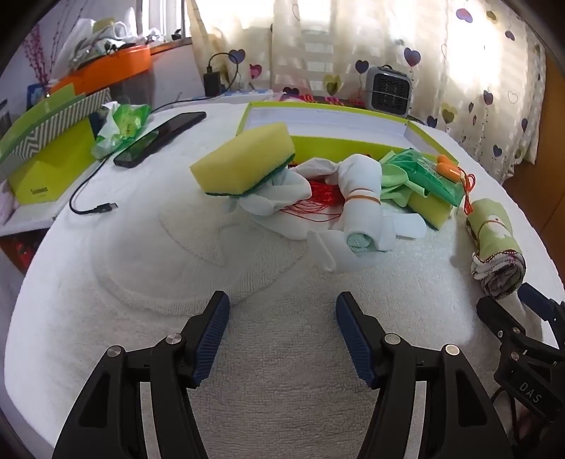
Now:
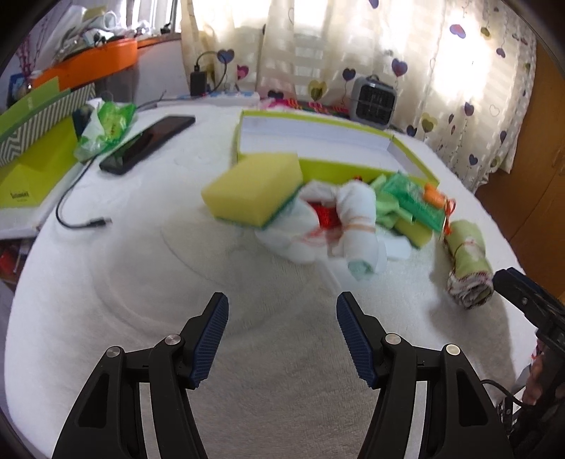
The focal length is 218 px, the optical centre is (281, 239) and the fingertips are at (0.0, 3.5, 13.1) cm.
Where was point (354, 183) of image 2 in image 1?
[356, 156]
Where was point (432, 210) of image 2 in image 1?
[447, 182]
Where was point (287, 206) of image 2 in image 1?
[277, 177]
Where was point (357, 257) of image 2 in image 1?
[356, 230]
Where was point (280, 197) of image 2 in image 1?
[265, 166]
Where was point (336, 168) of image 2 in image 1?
[340, 144]
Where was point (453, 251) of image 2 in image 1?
[476, 232]
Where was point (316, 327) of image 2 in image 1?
[305, 308]
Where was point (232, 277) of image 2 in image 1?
[219, 253]
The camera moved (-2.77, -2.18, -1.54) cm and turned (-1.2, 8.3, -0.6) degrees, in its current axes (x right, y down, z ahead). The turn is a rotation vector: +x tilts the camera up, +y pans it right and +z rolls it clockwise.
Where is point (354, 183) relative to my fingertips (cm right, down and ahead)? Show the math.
In image 1: (356, 156)
Lens distortion: too large to triangulate
Depth by eye ≈ 18.5 cm
Right of the camera ≈ 6.6 cm
Down from the camera ≈ -5.1 cm
Offset = (right, down, depth) - fingertips = (6.6, -5.1, 18.5) - (0.0, 3.5, 13.1) = (6.6, -8.6, 5.4) cm
Would closing now pinch that exact spot? no
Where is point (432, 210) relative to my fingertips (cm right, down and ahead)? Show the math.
In image 1: (447, 182)
Lens distortion: too large to triangulate
Depth by eye ≈ 17.1 cm
Right of the camera ≈ 14.5 cm
Down from the camera ≈ -2.8 cm
Offset = (right, down, depth) - fingertips = (14.5, -2.8, 17.1) - (0.0, 3.5, 13.1) = (14.5, -6.3, 4.0) cm
Would closing now pinch that exact spot? no
